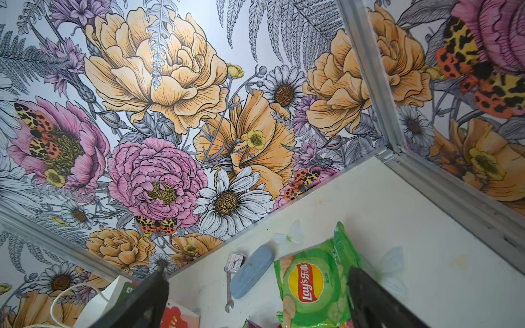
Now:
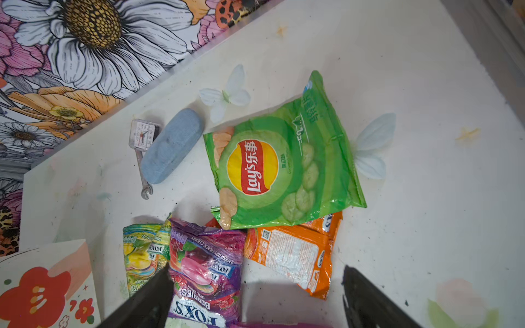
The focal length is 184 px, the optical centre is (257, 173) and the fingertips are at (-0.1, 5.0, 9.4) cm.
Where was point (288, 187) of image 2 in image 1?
[332, 297]
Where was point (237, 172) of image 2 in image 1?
[295, 285]
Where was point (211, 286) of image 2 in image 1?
out of view
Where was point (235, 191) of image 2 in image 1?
[294, 299]
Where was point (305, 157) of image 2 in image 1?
[339, 272]
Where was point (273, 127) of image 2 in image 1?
[319, 255]
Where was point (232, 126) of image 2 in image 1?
[292, 255]
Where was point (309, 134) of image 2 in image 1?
[340, 258]
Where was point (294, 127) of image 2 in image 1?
[332, 255]
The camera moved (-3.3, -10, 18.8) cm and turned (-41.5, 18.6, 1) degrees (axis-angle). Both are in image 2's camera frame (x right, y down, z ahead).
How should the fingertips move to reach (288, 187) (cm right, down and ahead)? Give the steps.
Match in image 1: (332, 297)
Lens distortion: small, but non-square pixels can throw off triangulation
Depth ≈ 25.7 cm
Right of the camera ≈ 4.4 cm
Down from the camera ≈ 1.8 cm
Offset = (right, down, depth) − fingertips = (4.4, 1.8, 25.7) − (-0.1, 5.0, 9.4) = (4.5, -3.2, 16.3) cm
Would the fingertips close on that exact spot? no
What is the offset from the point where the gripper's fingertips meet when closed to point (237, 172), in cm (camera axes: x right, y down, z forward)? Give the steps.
Match in image 1: (295, 285)
Lens distortion: small, but non-square pixels can throw off triangulation
Depth ≈ 27.2 cm
Right of the camera = (x − centre x) × depth ÷ focal length = (237 − 257) × 27.2 ÷ 184 = -3.0 cm
Down from the camera = (y − centre y) × depth ÷ focal length = (172 − 173) × 27.2 ÷ 184 = -0.1 cm
Offset = (right, down, depth) − fingertips = (-3.0, -0.1, 27.2) − (-0.1, 5.0, 9.4) = (-2.9, -5.1, 17.8) cm
Would the fingertips close on that exact spot? no
